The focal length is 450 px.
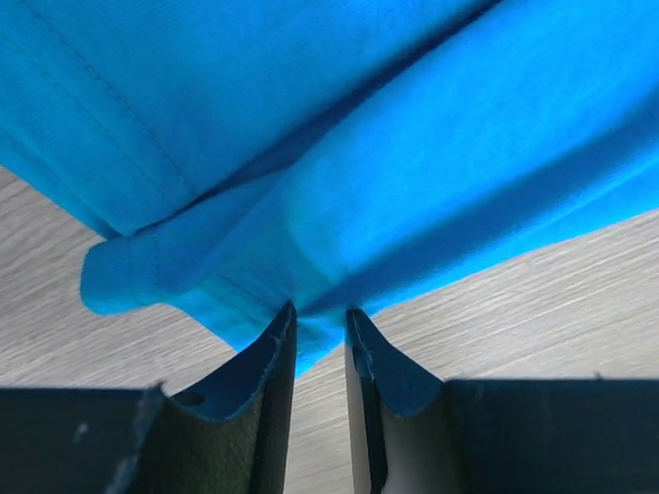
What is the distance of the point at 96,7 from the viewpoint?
79mm

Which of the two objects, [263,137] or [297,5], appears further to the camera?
[263,137]

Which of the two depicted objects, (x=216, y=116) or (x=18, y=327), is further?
(x=18, y=327)

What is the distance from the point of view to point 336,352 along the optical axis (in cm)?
18.0

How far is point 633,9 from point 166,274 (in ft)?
0.409

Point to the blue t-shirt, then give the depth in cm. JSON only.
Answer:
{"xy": [366, 132], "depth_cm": 10.8}

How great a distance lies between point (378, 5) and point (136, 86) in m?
0.051

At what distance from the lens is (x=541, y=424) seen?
32 millimetres

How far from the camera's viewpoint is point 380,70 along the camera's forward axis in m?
0.099

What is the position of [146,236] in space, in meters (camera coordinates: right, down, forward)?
(-0.048, -0.003, 0.117)

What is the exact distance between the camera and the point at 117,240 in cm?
11.8

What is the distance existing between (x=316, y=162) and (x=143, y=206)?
44 millimetres

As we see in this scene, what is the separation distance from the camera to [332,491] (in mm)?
323

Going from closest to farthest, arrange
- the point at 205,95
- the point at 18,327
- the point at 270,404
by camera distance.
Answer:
1. the point at 270,404
2. the point at 205,95
3. the point at 18,327

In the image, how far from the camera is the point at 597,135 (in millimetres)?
119

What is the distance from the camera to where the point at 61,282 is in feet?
0.425

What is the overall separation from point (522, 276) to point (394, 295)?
0.050 meters

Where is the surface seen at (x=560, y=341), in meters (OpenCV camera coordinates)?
(0.108, 0.044, 0.206)
